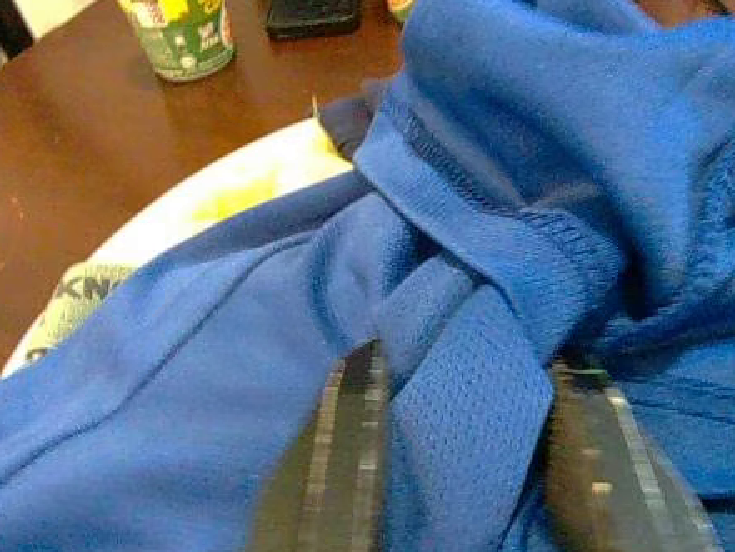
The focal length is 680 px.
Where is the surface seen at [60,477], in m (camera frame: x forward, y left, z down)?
(0.118, 0.052, 0.034)

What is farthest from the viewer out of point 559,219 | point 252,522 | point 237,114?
point 237,114

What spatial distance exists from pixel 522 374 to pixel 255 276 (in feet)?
0.24

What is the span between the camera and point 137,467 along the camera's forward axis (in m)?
0.12

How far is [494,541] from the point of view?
0.259ft

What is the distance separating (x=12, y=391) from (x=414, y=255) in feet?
0.33

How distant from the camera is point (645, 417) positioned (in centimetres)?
9.6

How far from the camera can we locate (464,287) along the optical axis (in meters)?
0.10

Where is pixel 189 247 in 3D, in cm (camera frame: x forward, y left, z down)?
(17.4, 4.5, -0.7)

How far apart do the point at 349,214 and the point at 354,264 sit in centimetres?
1.4

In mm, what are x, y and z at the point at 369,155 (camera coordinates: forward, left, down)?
(135, 0, -24)

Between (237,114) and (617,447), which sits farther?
(237,114)

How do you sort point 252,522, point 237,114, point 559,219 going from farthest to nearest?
point 237,114 > point 559,219 > point 252,522

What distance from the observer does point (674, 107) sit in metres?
0.10

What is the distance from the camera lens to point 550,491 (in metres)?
0.08

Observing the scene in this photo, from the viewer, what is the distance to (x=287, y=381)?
12.1cm

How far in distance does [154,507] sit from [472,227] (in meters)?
0.07

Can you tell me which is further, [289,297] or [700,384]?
[289,297]

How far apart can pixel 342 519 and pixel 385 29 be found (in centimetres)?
53.1

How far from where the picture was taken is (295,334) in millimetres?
128

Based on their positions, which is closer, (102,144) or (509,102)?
(509,102)

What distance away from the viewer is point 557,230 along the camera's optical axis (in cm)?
10.0
